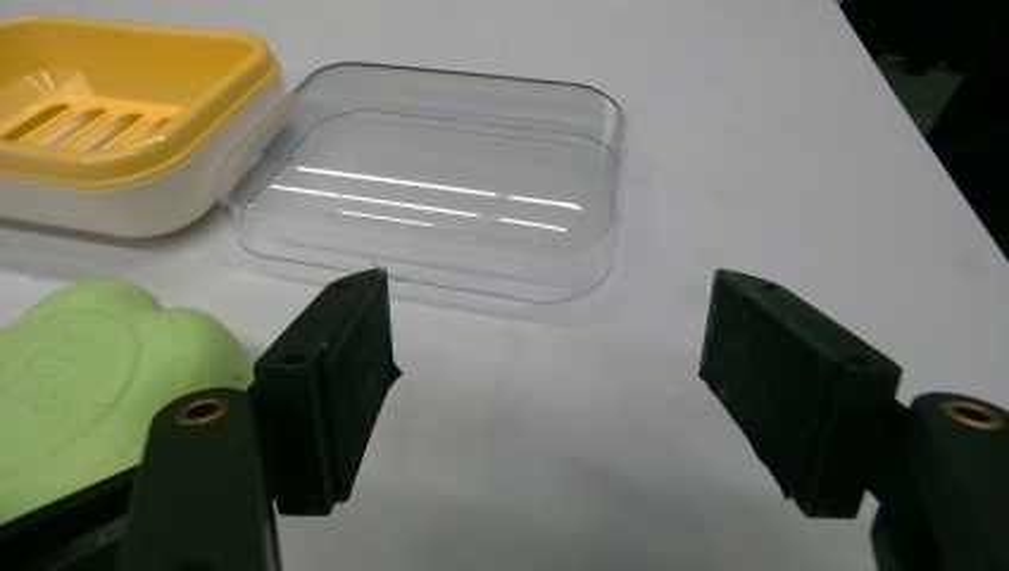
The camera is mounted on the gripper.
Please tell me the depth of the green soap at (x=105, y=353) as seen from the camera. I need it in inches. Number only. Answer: 4.0
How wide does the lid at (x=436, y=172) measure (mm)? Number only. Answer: 134
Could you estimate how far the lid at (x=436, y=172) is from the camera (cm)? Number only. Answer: 19.9
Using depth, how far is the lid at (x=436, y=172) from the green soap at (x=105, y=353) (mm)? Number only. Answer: 125
